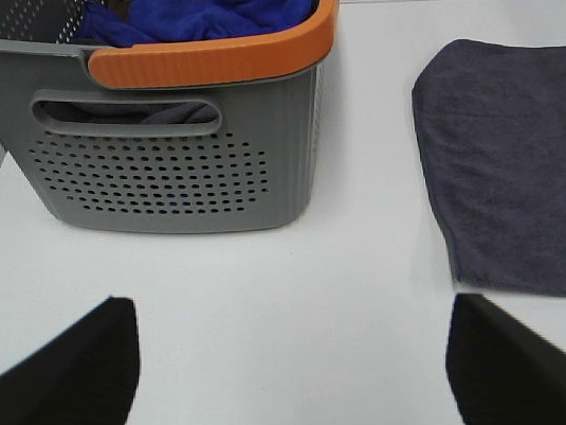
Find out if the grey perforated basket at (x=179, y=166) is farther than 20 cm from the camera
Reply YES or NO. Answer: YES
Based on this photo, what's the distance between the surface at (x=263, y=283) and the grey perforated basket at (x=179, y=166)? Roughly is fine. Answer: 12 cm
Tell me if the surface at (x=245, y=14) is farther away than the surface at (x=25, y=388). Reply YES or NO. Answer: YES
